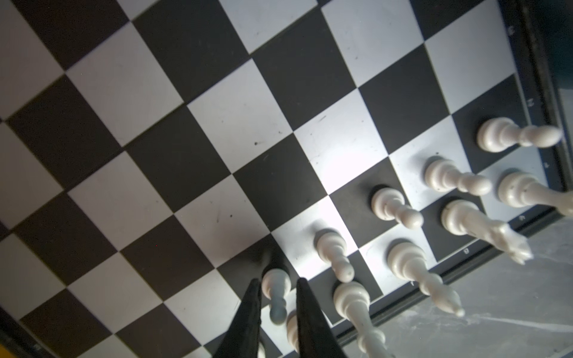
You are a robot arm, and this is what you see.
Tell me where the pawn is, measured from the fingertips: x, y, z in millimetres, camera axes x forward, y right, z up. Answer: (9, -2, -3)
